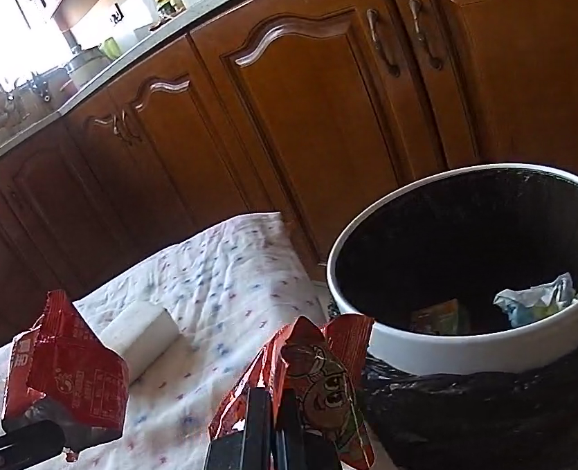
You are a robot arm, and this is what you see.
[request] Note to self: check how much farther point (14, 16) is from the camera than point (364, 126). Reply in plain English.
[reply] From the camera, point (14, 16) is more distant than point (364, 126) by 39.2 inches.
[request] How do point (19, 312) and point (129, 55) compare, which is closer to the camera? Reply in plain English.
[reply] Between point (19, 312) and point (129, 55), the one closer to the camera is point (129, 55).
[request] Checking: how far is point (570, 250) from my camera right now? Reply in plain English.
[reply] From the viewpoint of this photo, point (570, 250) is 11.8 inches away.
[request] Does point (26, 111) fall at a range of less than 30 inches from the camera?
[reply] No
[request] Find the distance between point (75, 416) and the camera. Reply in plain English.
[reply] In camera coordinates, point (75, 416) has a depth of 6.2 inches.
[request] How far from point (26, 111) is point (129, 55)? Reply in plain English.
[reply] From point (129, 55) to point (26, 111) it is 40.6 inches.
